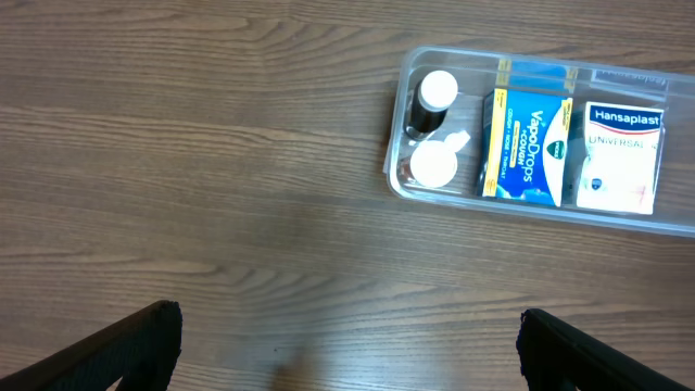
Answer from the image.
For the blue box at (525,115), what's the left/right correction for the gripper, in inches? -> From here, 7in to the right.
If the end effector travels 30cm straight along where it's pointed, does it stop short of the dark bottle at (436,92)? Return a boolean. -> False
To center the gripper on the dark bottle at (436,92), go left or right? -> Going by the photo, right.
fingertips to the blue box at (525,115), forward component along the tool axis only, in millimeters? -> About 290mm.
